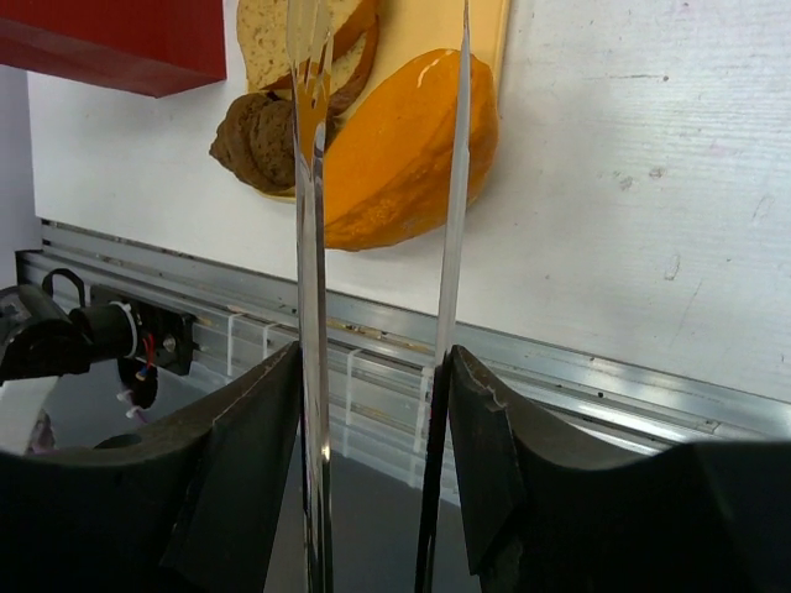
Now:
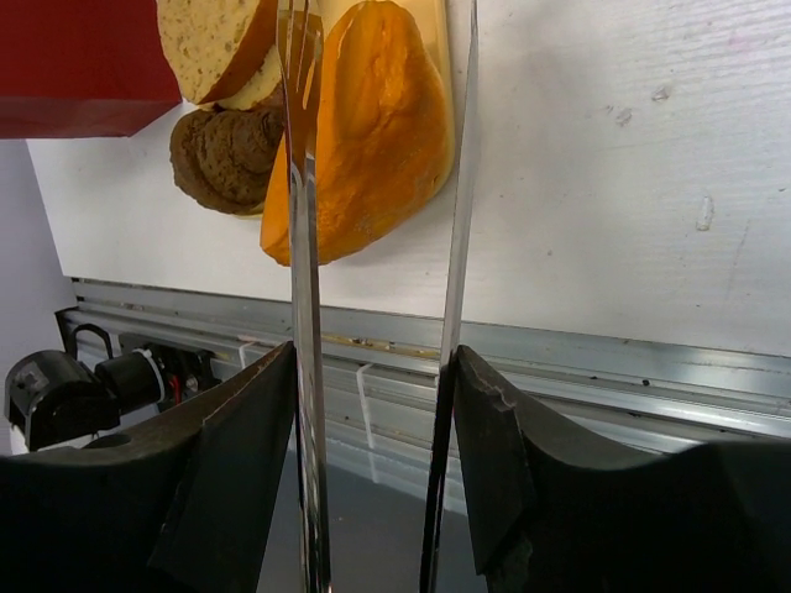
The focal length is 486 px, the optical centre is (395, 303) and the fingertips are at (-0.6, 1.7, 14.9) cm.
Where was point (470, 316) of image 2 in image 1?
[467, 319]
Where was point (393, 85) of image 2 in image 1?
[471, 122]
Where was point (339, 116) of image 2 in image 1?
[420, 134]
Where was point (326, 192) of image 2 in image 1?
[392, 191]
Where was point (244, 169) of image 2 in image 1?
[289, 155]
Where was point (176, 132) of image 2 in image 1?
[233, 109]
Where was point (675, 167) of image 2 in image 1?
[656, 228]
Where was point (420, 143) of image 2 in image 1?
[474, 170]
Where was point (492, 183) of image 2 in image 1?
[509, 212]
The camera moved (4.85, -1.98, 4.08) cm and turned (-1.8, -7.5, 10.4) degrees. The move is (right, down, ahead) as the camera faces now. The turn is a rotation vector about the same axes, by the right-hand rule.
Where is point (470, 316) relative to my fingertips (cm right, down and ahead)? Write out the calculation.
In image 1: (467, 319)
Lens distortion: small
Corrected for the turn = (467, 319) rotated by (1.8, 7.5, -10.4) degrees = (534, 285)
Disparity in x = 534 − 470 = 64 px
Pixels from centre = 534 − 395 = 139 px
Depth = (focal length × move right − pixels from centre × move ahead) ÷ disparity = (486 × 4.85 − 139 × 4.08) ÷ 64 = (2357.1 − 567.12) ÷ 64 = 1789.98 ÷ 64 = 28.0 cm
Right of the camera = (x − centre x) × depth ÷ focal length = (470 − 395) × 28.0 ÷ 486 = 4.3 cm
Down from the camera = (y − centre y) × depth ÷ focal length = (316 − 303) × 28.0 ÷ 486 = 0.7 cm
From the fingertips = (right, down, depth) − fingertips = (4.3, 0.7, 28.0) − (-0.6, 1.7, 14.9) = (4.9, -1.0, 13.1) cm
If I closed now, would that point be between the fingertips? no
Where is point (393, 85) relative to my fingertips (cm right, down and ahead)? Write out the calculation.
In image 1: (471, 122)
Lens distortion: small
Corrected for the turn = (471, 122) rotated by (1.8, 7.5, -10.4) degrees = (502, 82)
Disparity in x = 502 − 393 = 109 px
Pixels from centre = 502 − 395 = 107 px
Depth = (focal length × move right − pixels from centre × move ahead) ÷ disparity = (486 × 4.85 − 107 × 4.08) ÷ 109 = (2357.1 − 436.56) ÷ 109 = 1920.54 ÷ 109 = 17.6 cm
Right of the camera = (x − centre x) × depth ÷ focal length = (393 − 395) × 17.6 ÷ 486 = -0.1 cm
Down from the camera = (y − centre y) × depth ÷ focal length = (85 − 303) × 17.6 ÷ 486 = -7.9 cm
From the fingertips = (right, down, depth) − fingertips = (-0.1, -7.9, 17.6) − (-0.6, 1.7, 14.9) = (0.5, -9.6, 2.7) cm
If I closed now, would that point be between the fingertips? no
